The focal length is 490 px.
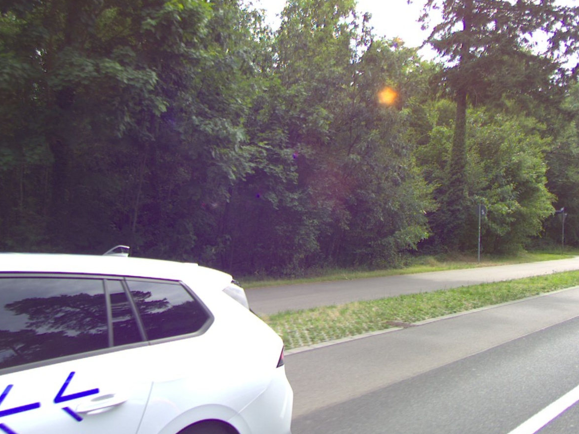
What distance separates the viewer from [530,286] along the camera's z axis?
16036 millimetres

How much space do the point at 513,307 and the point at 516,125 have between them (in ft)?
94.9

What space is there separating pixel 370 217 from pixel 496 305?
8.66 m

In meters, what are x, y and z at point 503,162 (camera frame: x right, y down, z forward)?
(14.67, -3.63, 37.19)

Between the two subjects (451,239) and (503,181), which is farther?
(503,181)

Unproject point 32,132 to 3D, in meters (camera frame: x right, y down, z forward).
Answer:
(-5.37, -1.73, 9.73)

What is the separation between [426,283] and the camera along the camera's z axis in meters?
16.0

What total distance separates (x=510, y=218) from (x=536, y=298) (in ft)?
63.9

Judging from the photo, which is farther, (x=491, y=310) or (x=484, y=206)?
(x=484, y=206)

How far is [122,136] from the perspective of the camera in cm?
1224

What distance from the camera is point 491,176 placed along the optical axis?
31187 millimetres

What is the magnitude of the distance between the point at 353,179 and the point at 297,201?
4651mm

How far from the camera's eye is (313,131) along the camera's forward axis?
17.6 meters

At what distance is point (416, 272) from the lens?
1980 centimetres

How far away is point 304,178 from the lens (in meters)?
17.0

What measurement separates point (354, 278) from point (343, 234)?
541 cm

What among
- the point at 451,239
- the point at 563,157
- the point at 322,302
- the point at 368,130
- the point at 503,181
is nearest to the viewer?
the point at 322,302

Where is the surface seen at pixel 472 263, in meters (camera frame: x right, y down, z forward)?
(8.59, 2.16, 25.16)

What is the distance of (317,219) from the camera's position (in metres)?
15.9

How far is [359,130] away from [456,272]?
23.3 ft

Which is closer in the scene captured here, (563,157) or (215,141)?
(215,141)

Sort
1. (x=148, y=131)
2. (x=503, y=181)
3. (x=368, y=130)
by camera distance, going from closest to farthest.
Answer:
(x=148, y=131) < (x=368, y=130) < (x=503, y=181)

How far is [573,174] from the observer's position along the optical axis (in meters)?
49.0
